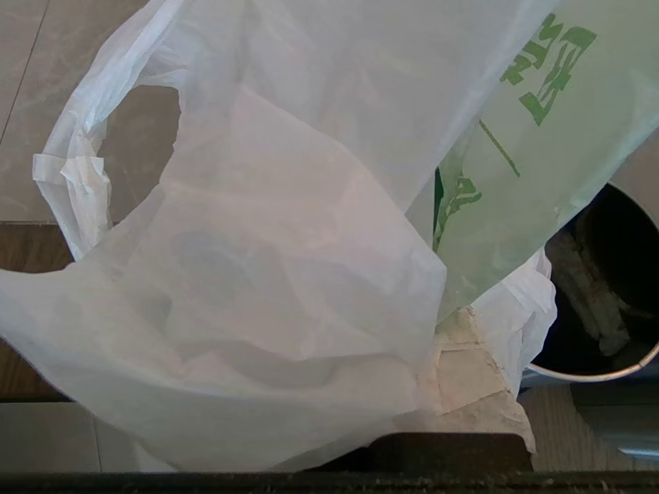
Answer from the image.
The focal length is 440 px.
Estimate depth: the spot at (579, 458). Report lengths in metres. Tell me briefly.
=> Looks like 0.595 m.
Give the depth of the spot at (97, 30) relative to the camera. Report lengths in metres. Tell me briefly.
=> Around 0.891 m.
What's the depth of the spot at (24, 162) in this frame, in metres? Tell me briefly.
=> It's roughly 0.790 m from the lens.
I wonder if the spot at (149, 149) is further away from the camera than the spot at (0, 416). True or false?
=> True.
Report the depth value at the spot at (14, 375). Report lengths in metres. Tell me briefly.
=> Somewhere near 0.661 m.
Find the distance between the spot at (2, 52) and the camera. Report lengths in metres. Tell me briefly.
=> Looks like 0.886 m.
